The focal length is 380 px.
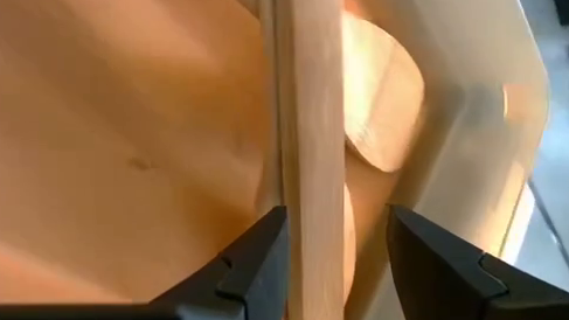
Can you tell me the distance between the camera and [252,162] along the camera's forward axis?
0.526ft

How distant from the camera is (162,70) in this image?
5.37 inches

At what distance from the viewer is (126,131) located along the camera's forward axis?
0.131 m

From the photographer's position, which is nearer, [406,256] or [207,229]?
[406,256]

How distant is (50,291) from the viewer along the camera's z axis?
0.121m

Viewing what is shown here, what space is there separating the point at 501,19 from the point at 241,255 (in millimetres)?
180

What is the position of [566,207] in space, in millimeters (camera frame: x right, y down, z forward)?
(2277, 384, 2904)

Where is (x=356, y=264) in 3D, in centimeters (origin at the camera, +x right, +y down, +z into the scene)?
(3.8, 5.5, 19.7)

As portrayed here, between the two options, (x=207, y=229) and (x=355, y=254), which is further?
(x=355, y=254)

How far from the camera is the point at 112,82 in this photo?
0.127m

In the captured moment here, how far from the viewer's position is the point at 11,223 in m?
0.114

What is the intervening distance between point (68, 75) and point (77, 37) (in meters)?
0.012

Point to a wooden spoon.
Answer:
(312, 154)

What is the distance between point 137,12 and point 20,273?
89 mm

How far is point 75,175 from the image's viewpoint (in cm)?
12.3

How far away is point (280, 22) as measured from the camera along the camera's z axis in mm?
103

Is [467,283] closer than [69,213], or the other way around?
[467,283]

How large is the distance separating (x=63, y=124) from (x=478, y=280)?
0.120 meters
